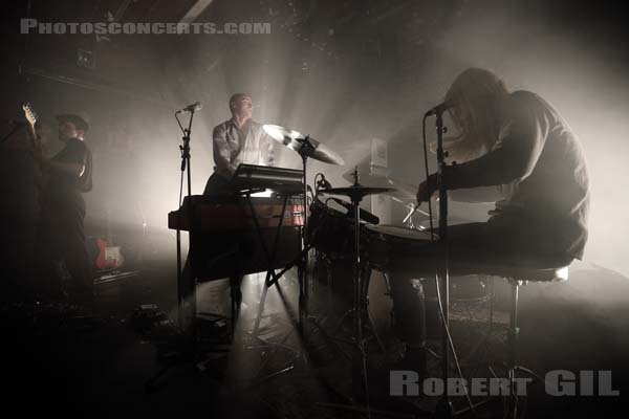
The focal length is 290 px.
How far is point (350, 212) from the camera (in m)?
1.98
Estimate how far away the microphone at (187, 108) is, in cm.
280.3
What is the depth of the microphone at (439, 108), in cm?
144.7
